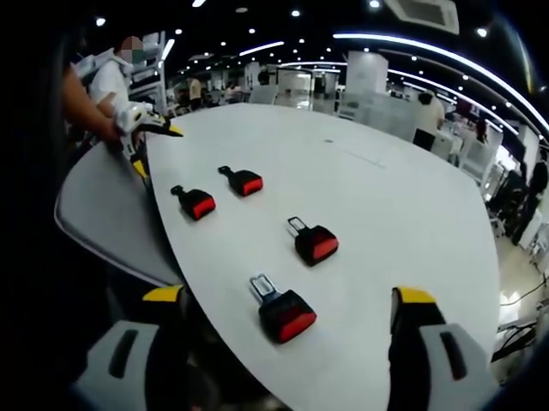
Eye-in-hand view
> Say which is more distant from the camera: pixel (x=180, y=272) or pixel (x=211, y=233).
pixel (x=211, y=233)
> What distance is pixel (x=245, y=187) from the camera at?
about 34.5 centimetres
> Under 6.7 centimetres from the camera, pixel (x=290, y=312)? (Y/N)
N
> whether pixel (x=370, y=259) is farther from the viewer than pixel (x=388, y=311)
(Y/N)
Y
